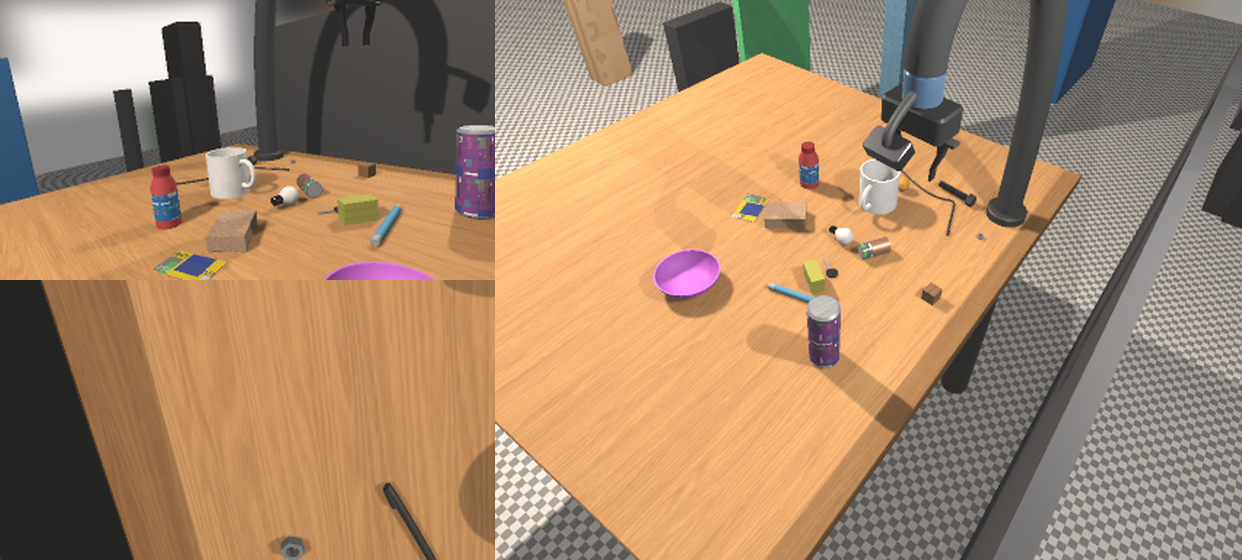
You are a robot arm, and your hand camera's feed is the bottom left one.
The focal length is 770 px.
**Question:** How far is the spot at (116, 308) from me, looking through this camera in centimetres? Leave out the unit.
**Answer:** 39.4

**Question:** Camera-to-nut at (292, 553) range in centimetres? Leave out the unit.
**Answer:** 47.3

**Question:** Which one is farther, camera-wise: the spot at (385, 517) or the spot at (180, 282)?
**Answer:** spot at (385, 517)

